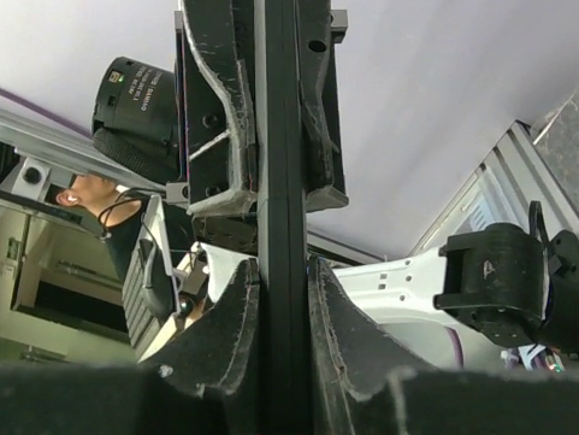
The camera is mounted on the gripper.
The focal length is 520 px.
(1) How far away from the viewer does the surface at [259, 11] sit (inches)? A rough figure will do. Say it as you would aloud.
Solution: Six inches.
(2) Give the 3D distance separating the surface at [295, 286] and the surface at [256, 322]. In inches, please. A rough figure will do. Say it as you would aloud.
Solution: One inch.
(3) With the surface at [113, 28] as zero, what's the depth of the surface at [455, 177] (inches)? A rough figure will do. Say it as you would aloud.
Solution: Five inches.
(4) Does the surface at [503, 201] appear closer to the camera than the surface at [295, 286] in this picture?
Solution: No.
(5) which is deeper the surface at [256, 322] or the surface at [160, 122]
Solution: The surface at [160, 122].
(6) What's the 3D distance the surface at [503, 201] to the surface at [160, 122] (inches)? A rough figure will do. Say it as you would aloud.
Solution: Twenty inches.
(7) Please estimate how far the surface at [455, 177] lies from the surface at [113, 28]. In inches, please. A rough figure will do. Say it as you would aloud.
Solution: Twenty inches.
